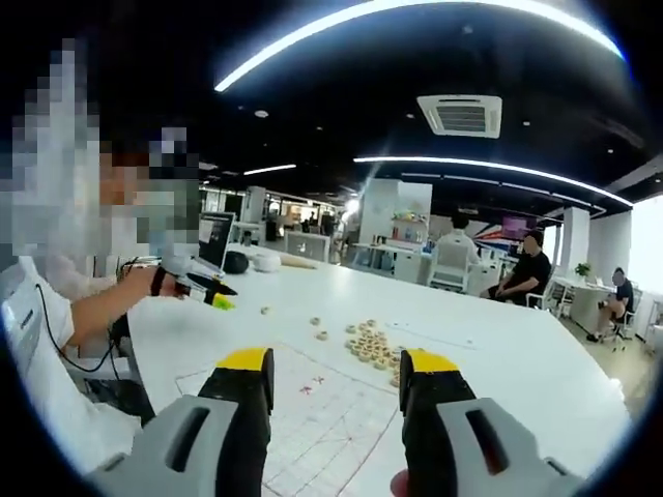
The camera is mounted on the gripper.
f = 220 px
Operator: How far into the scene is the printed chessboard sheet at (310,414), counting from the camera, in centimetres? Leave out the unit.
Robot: 24.2
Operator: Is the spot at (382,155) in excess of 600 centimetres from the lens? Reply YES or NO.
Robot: NO
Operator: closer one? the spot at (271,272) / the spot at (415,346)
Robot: spot at (415,346)
